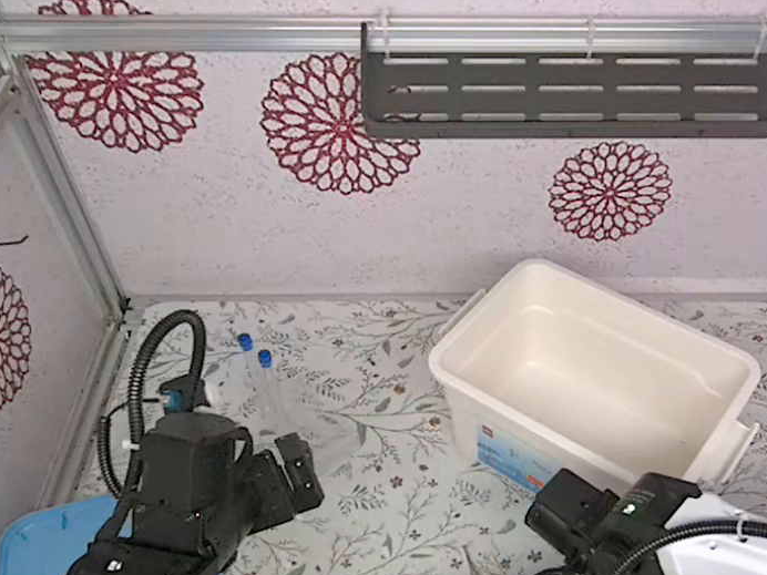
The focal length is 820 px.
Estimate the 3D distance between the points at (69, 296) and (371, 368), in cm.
44.4
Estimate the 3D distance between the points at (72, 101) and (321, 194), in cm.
32.4
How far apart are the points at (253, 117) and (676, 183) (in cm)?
57.1
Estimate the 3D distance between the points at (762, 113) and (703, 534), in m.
0.585
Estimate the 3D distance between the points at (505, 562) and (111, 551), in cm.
51.4
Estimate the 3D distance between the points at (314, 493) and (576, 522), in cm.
22.9
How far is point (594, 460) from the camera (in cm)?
85.4
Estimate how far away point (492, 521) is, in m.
1.004
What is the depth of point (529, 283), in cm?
104.9
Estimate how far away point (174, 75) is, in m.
1.004
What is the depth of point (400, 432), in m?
1.089
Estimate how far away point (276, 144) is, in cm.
108.3
